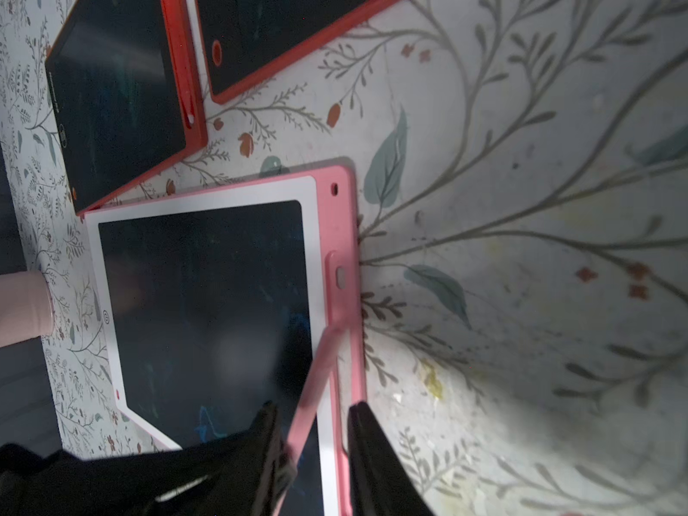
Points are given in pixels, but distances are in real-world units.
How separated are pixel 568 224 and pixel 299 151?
0.10m

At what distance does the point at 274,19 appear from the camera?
4.51 inches

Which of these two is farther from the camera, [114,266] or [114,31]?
[114,266]

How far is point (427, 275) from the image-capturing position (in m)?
0.11

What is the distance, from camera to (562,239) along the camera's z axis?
0.09 meters

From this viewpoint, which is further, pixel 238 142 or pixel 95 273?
pixel 95 273

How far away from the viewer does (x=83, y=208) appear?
9.69 inches

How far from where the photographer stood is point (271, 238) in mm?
137

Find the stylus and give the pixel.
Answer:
[315, 370]

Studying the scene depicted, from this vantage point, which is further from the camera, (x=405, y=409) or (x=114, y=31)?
(x=114, y=31)

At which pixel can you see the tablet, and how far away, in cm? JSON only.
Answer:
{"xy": [203, 290], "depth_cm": 17.1}

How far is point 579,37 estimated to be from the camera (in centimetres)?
7.8

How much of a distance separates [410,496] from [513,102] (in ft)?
0.32

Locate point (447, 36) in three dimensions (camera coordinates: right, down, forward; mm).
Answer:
(32, -64, 92)

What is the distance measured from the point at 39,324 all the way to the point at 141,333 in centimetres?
27.8

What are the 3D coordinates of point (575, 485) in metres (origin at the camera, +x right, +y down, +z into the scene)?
(0.069, 0.064, 0.095)

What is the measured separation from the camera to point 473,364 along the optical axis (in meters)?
0.10

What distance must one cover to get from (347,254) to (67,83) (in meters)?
0.30

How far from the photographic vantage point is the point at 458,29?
9.0 centimetres
